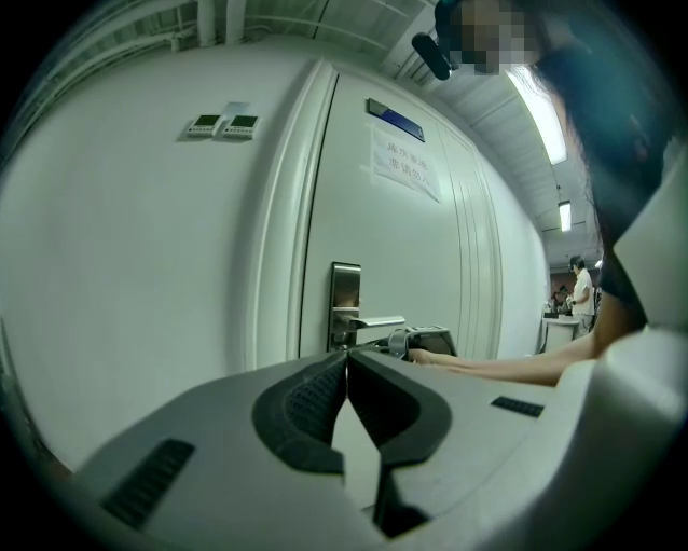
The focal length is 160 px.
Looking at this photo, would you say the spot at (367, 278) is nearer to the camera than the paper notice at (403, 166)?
Yes.
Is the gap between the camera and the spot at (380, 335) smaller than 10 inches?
No.
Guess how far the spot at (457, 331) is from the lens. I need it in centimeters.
About 53.1 centimeters.
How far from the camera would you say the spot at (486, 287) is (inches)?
About 25.1 inches.
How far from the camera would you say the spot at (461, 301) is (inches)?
About 21.5 inches.
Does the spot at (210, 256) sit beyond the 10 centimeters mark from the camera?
Yes.
